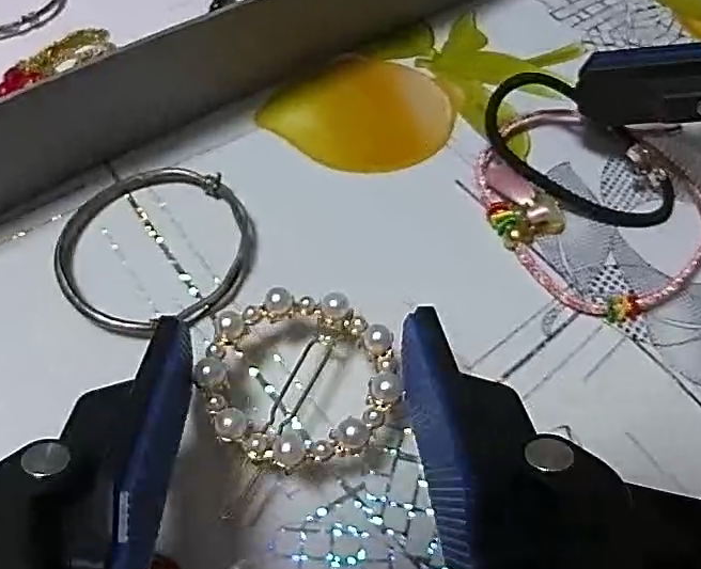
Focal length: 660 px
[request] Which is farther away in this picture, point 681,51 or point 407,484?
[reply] Point 681,51
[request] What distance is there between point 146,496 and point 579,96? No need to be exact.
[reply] ~160 millimeters
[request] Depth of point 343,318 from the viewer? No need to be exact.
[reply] ~146 millimeters
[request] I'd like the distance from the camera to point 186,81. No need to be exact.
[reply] ~167 millimeters
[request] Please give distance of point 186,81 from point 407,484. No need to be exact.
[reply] ~116 millimeters
